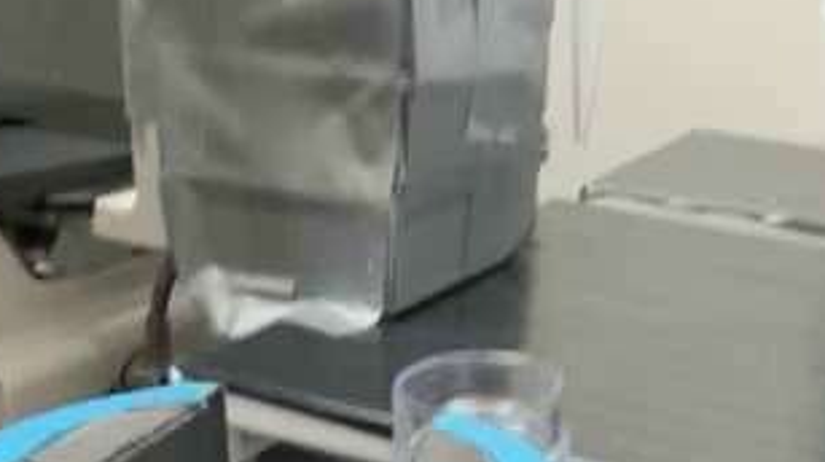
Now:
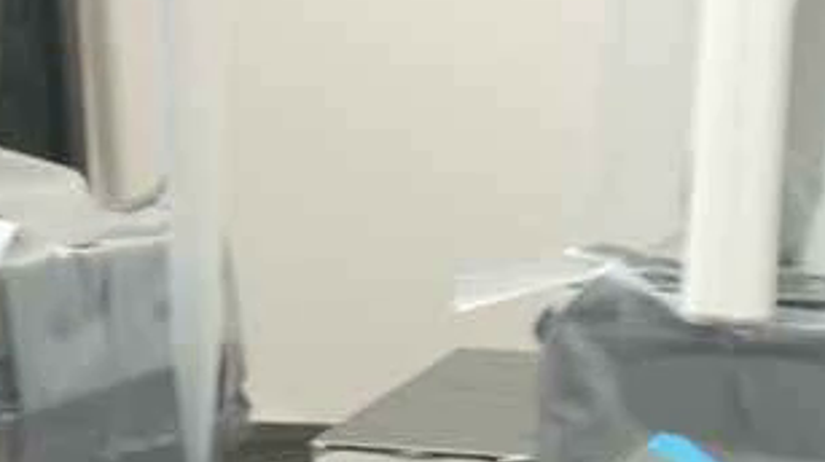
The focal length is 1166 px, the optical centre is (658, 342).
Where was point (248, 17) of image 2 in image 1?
out of view
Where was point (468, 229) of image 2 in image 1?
[691, 22]
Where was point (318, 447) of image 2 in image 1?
[588, 191]
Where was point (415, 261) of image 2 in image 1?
[635, 52]
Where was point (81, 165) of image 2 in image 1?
out of view
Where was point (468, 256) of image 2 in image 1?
[688, 50]
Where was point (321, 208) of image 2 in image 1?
out of view
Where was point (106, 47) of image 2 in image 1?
out of view
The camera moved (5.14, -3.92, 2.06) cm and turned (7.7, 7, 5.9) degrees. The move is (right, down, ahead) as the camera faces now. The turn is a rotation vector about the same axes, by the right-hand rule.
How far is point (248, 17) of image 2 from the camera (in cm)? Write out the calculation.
Same point in image 1: out of view, so can't triangulate
Depth by eye ≈ 111.9 cm
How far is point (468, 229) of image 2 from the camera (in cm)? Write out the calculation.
Same point in image 1: (691, 22)
Lens distortion: small
Corrected for the turn = (691, 22) rotated by (-7.7, -7, -5.9) degrees = (525, 190)
Disparity in x = 525 - 468 = 57 px
Pixels from centre = 525 - 658 = -133 px
Depth = (focal length × move right - pixels from centre × move ahead) / disparity = (1166 × 5.14 - (-133) × 2.06) / 57 = (5993.24 - (-273.98)) / 57 = 6267.22 / 57 = 110.0 cm
